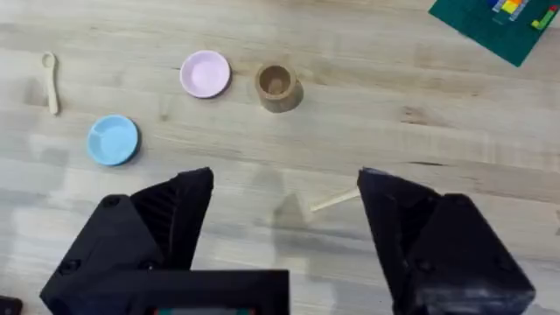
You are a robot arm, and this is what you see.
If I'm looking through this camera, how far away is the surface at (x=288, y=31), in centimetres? 52 centimetres
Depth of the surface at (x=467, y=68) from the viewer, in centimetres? 49 centimetres
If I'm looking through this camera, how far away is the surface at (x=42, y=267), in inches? 19 inches
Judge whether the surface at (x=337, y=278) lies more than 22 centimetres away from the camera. yep
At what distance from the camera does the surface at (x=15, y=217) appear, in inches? 19 inches
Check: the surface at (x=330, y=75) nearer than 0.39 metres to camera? nope
